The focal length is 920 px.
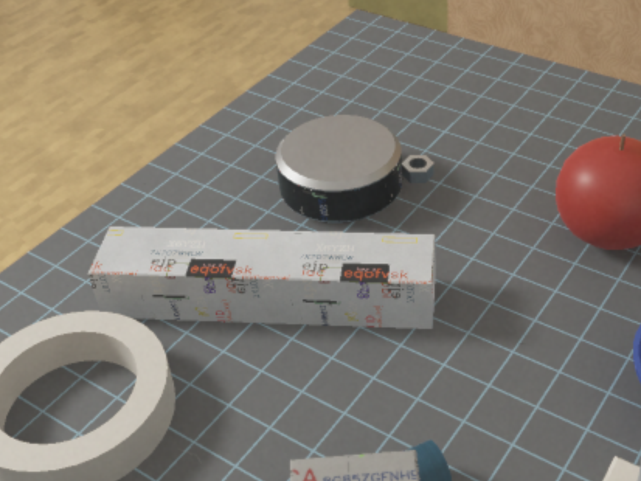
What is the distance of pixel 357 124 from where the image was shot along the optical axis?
638 mm

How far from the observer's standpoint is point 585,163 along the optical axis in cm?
54.3

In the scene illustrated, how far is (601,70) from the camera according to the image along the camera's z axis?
945 millimetres

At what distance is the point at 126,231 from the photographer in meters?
0.566

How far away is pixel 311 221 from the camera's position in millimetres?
619

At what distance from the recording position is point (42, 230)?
5.862 feet

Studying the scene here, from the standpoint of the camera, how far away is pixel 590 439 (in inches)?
18.46

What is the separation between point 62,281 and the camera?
0.594 metres
